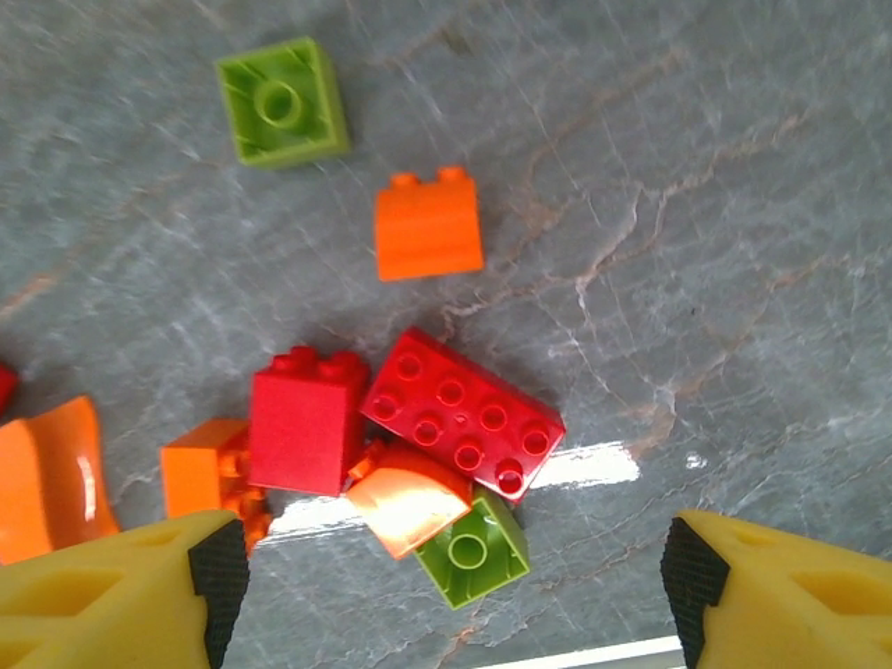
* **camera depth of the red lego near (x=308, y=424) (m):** 0.174
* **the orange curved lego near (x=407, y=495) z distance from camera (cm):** 17.4
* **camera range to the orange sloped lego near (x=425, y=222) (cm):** 16.4
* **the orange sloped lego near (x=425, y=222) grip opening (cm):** 3.1
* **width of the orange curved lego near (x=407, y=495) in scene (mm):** 30
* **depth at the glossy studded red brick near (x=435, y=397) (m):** 0.180
